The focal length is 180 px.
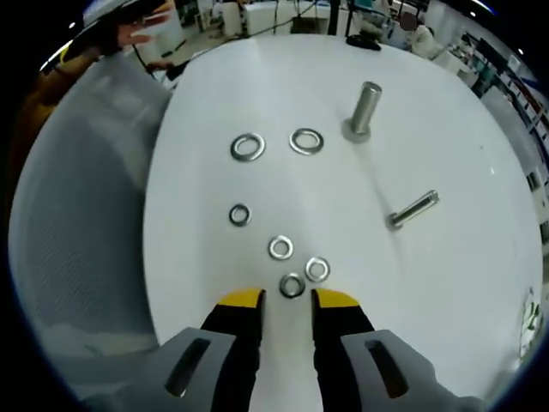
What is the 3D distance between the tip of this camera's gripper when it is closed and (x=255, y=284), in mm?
24

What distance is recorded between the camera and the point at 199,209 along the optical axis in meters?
0.153

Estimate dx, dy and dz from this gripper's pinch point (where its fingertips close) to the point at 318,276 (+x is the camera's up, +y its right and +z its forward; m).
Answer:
(0.011, 0.024, 0.004)

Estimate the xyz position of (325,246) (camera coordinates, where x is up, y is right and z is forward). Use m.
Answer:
(-0.029, 0.035, 0.137)

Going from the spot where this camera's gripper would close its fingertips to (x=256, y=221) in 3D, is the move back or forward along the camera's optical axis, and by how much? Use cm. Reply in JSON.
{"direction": "forward", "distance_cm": 2.1}

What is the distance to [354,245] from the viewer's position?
136 millimetres

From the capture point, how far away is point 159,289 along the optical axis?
12.7cm

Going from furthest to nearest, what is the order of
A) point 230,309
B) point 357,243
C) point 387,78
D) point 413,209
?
point 387,78, point 357,243, point 413,209, point 230,309

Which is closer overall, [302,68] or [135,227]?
[135,227]

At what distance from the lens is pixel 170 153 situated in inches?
7.07

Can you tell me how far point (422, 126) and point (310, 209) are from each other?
0.226 meters

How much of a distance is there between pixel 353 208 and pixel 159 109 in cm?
32.2

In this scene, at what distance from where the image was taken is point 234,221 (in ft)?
0.482

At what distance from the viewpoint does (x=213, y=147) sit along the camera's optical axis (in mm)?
177

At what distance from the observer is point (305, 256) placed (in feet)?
0.443

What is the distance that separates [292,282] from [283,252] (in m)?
0.024

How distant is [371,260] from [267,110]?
0.195 metres

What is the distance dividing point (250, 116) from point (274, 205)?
4.64 inches

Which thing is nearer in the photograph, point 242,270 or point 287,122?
point 242,270

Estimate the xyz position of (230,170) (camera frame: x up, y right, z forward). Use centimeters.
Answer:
(3.7, -4.8, 16.5)

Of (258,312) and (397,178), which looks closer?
(258,312)

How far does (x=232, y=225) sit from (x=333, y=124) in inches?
5.99

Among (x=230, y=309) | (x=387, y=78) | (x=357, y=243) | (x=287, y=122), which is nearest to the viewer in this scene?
(x=230, y=309)

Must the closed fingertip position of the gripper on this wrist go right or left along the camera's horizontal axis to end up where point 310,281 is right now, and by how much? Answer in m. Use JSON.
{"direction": "right", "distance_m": 0.018}

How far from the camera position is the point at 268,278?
0.427 ft

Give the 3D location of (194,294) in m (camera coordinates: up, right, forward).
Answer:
(-0.070, -0.071, 0.126)

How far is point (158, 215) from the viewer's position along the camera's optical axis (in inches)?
5.98
